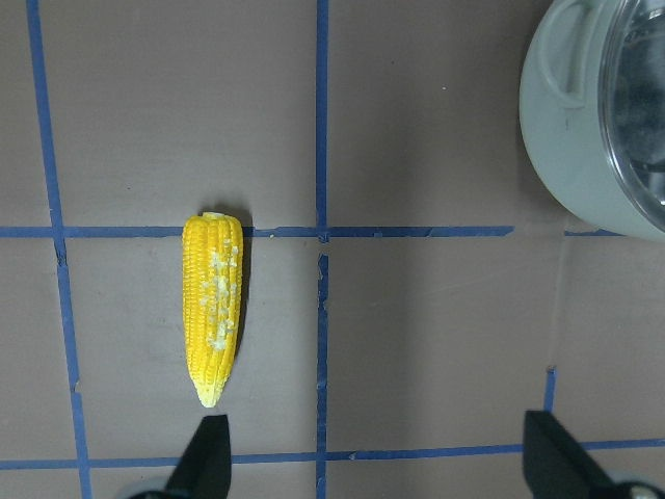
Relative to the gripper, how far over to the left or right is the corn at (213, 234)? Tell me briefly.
Looks like 116 mm to the left.
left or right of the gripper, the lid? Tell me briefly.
Looks like right.
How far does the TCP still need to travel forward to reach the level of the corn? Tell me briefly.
247 mm.
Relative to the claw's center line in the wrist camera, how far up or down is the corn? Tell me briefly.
It's 44 mm up.
